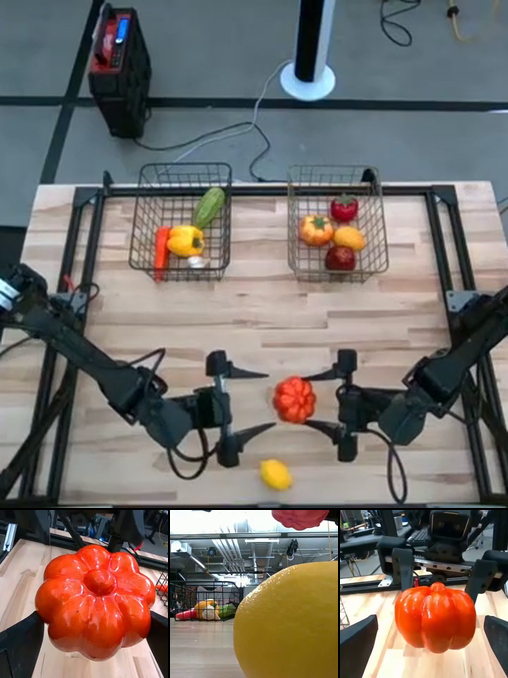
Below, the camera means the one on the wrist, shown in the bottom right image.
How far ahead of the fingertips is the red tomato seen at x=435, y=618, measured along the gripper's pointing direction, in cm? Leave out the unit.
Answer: 1.0
